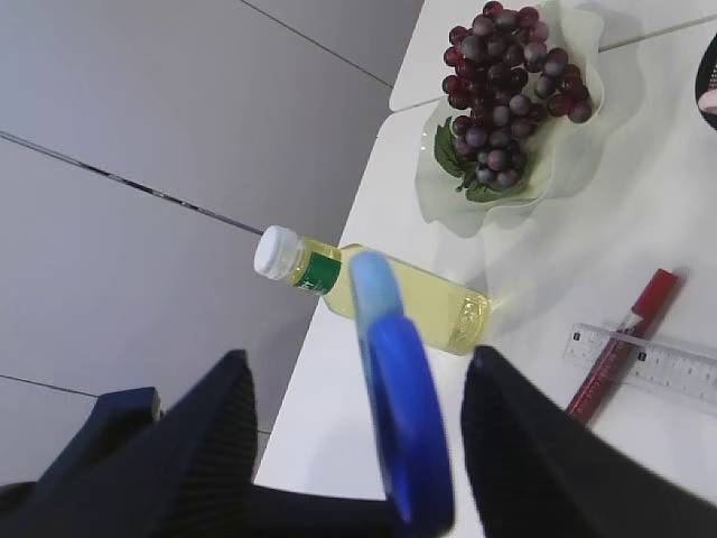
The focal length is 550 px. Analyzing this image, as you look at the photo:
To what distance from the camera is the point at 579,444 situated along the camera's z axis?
0.080 metres

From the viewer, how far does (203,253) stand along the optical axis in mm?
1086

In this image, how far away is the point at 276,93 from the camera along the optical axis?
3.691ft

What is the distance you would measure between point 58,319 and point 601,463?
3.532ft

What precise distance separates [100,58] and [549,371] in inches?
36.34

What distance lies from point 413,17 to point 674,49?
950 millimetres

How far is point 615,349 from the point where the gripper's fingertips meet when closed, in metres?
0.292

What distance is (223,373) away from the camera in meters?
0.104

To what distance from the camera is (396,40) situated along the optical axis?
125.8 cm

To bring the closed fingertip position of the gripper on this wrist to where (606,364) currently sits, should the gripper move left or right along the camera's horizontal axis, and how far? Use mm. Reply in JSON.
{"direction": "right", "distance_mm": 162}

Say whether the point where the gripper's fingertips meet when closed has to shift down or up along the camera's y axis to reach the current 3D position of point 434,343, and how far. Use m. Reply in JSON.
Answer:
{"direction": "down", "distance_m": 0.059}

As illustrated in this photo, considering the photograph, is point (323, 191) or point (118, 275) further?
point (323, 191)

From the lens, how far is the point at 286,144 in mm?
1143

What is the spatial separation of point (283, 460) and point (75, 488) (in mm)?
728

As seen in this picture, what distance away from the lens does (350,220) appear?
818mm

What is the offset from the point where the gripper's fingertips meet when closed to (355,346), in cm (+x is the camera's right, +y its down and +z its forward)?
(-0.4, 9.8, 55.6)

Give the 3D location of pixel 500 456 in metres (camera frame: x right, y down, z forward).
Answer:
(0.024, 0.036, 0.094)

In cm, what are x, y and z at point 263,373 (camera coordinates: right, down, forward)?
(-20.3, 26.8, 116.4)

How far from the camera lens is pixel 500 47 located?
1.597 ft

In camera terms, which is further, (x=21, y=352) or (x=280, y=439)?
(x=21, y=352)

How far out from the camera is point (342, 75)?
3.919 ft

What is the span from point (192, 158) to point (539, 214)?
0.764 metres

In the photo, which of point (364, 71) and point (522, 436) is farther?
point (364, 71)

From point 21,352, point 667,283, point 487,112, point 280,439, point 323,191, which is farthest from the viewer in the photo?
point 323,191

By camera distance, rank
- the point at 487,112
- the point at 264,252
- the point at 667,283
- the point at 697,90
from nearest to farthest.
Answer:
the point at 697,90 → the point at 667,283 → the point at 264,252 → the point at 487,112

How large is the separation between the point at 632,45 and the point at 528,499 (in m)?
0.466

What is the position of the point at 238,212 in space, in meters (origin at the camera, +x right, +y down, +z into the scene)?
(-0.246, -0.070, 1.109)
